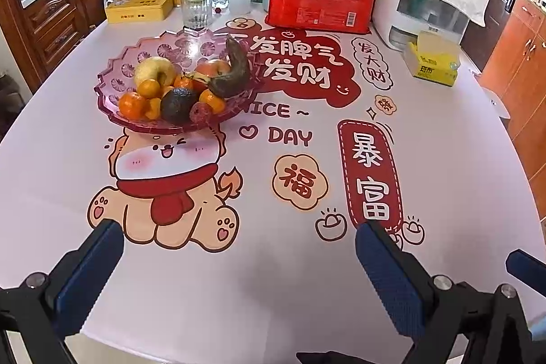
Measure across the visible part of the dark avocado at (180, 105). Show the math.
Real size ≈ 4.7 cm
Endpoints: (162, 98), (191, 110)
Size in the image = √((191 − 162)² + (110 − 98)²) = 31 px
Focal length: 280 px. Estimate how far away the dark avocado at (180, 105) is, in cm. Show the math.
Distance = focal length × real size ÷ size in the image = 280 × 4.7 ÷ 31 = 42.5 cm
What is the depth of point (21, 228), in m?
0.312
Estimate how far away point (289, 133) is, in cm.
44.0
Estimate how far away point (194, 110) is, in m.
0.385
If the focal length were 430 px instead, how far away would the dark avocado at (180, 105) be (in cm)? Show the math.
Distance = focal length × real size ÷ size in the image = 430 × 4.7 ÷ 31 = 65.2 cm
